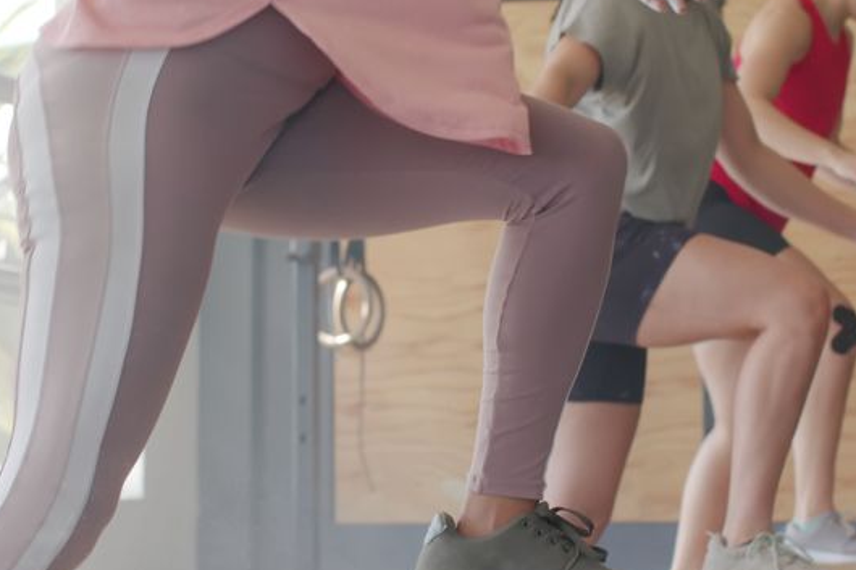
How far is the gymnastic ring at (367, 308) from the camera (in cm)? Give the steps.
Edge pixels: (354, 264), (354, 351)
Actual size ≈ 22.1 cm
Apparent size = 351 - 264 = 87 px
Focal length ≈ 2040 px
Distance = focal length * actual size / apparent size = 2040 * 22.1 / 87 = 518.2 cm
